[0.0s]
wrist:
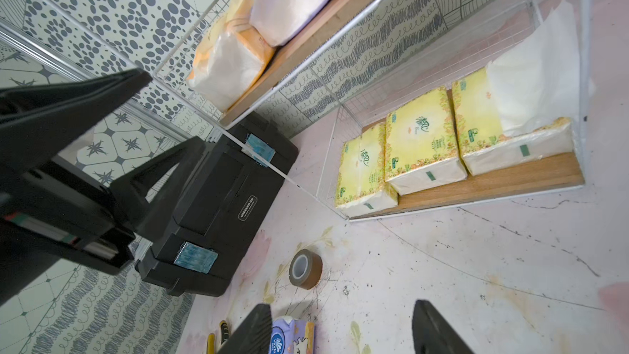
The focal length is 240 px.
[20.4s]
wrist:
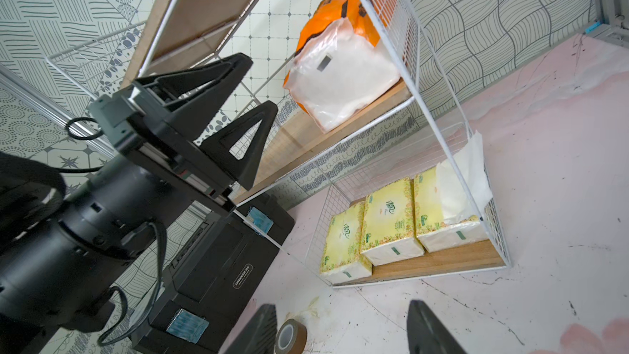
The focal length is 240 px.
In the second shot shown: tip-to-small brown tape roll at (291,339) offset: Left: 86 mm / down: 332 mm / forward: 193 mm.
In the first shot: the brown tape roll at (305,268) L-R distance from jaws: Left: 59 mm.
